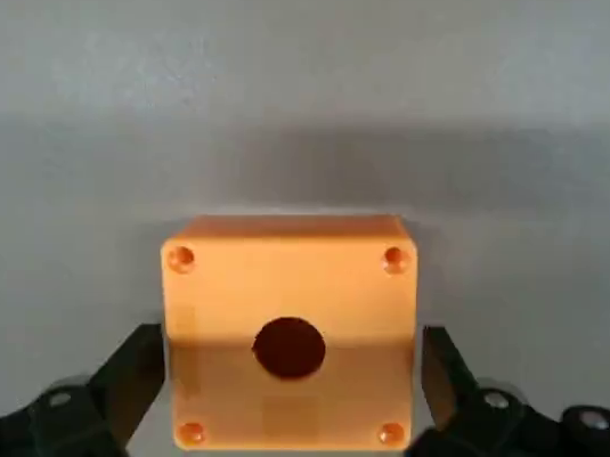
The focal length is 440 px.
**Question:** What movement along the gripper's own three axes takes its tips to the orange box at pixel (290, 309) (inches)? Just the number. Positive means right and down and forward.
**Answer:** +0.0, -0.7, -0.8

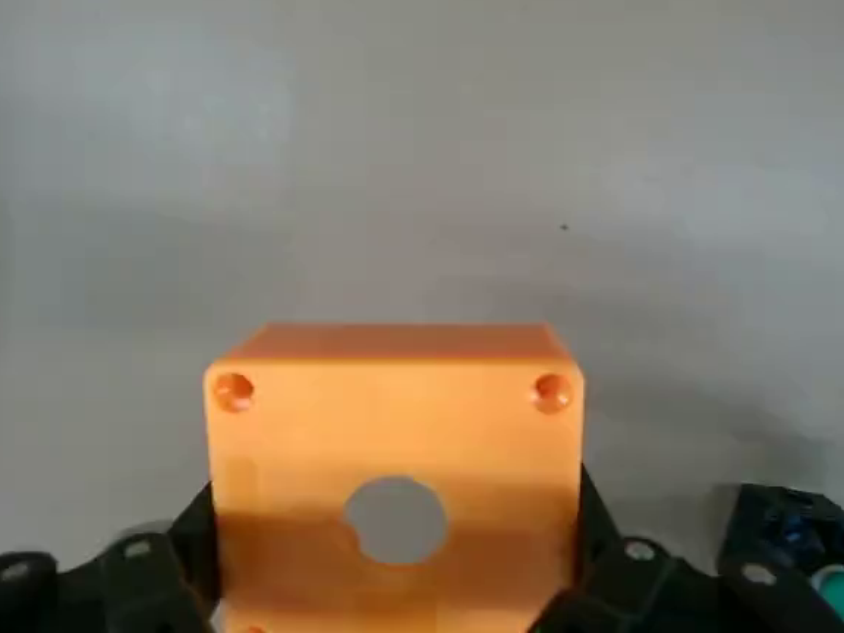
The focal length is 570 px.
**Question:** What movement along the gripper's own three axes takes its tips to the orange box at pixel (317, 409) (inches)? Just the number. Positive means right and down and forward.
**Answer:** -0.6, -1.2, -1.5

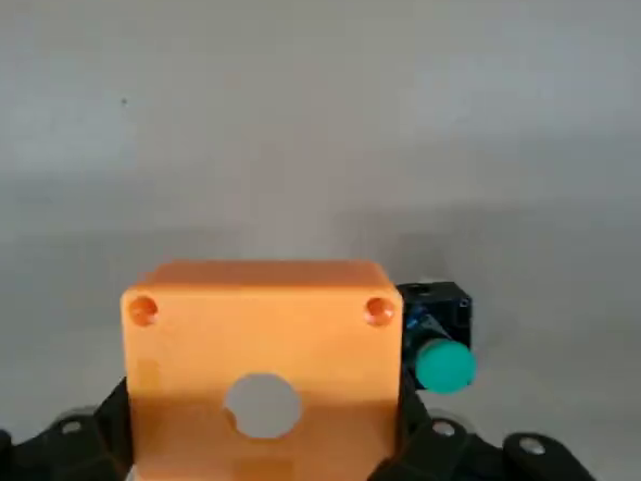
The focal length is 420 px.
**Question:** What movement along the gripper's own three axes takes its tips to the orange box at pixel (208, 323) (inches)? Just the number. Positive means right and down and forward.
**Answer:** -0.6, -1.2, -1.5

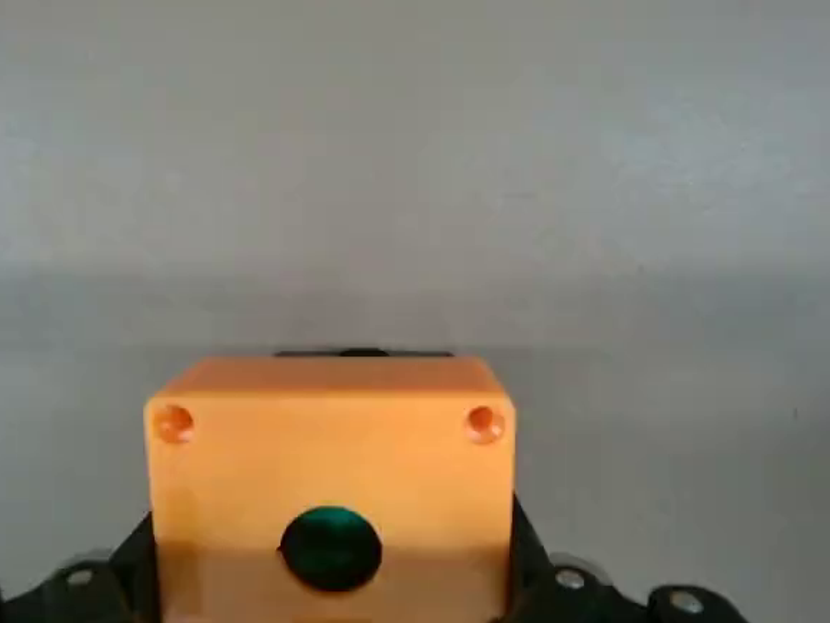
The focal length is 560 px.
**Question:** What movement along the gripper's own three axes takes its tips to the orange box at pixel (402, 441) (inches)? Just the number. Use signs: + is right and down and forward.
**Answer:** +0.6, -1.2, -1.5

